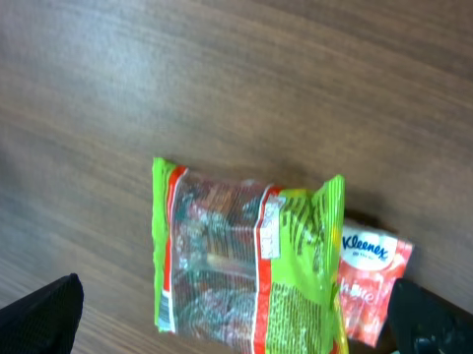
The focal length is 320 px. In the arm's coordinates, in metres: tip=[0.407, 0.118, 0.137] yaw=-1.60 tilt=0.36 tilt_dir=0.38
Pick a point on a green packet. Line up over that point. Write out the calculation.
Green packet: pixel (248, 232)
Where the gripper would land: (261, 216)
Error right in the image: about -0.008 m
Error up in the image: about -0.010 m
Image right, in the arm's axes = (cos(yaw), sin(yaw)) = (cos(-1.60), sin(-1.60)) = (-0.029, -1.000)
Image up, in the arm's axes = (-sin(yaw), cos(yaw)) = (1.000, -0.029)
Move = error right * image right + error up * image up = -0.008 * (-0.029, -1.000) + (-0.010) * (1.000, -0.029) = (-0.010, 0.008) m
New position = tip + move = (0.407, 0.118) + (-0.010, 0.008) = (0.397, 0.126) m
Distance to move = sqrt((-0.010)^2 + 0.008^2) = 0.013 m
Lined up already (within 0.02 m)? 0.013 < 0.02, so yes
